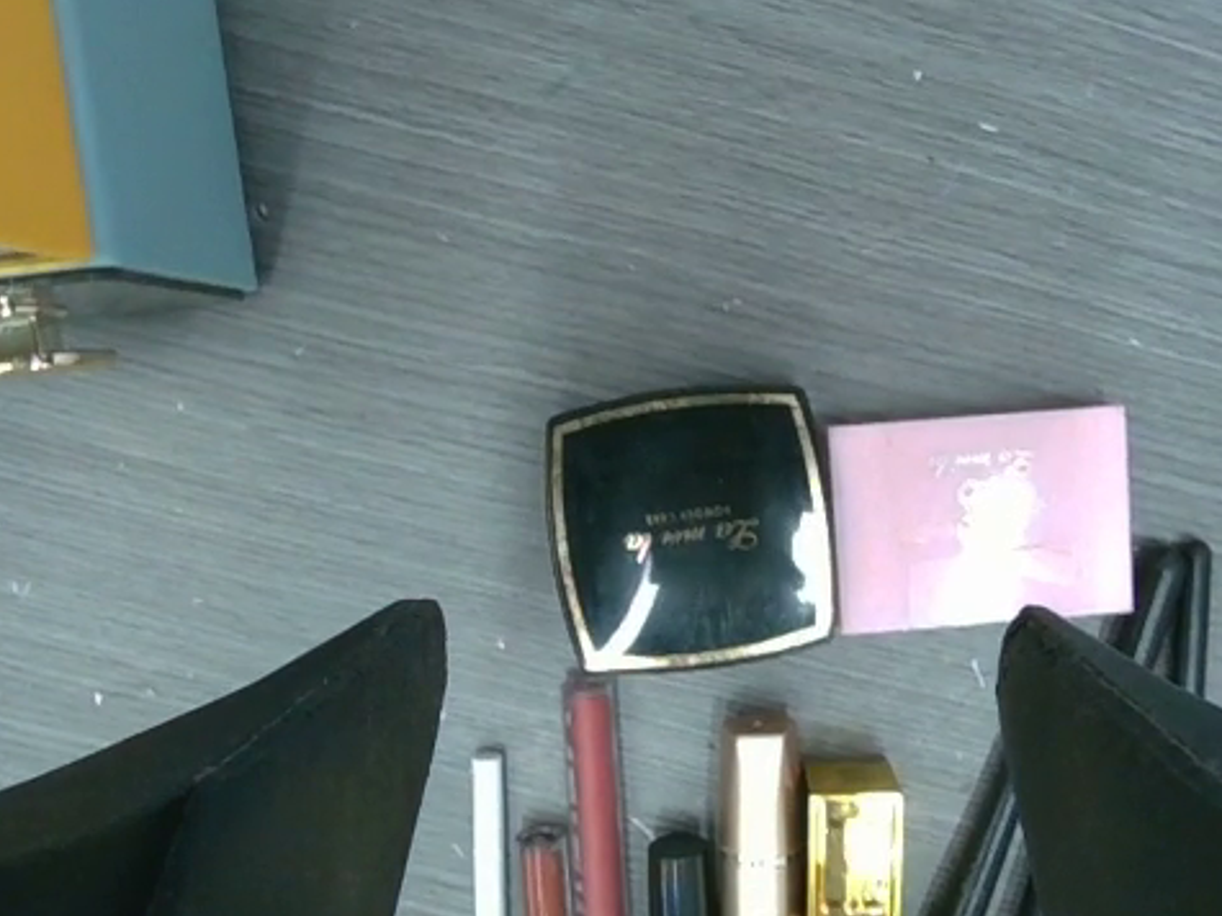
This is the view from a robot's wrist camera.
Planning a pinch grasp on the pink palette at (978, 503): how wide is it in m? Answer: roughly 0.050 m
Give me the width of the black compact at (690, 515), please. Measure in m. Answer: 0.064 m
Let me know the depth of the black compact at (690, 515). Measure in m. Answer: 0.261 m from the camera.
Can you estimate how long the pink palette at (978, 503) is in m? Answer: It's 0.072 m long.
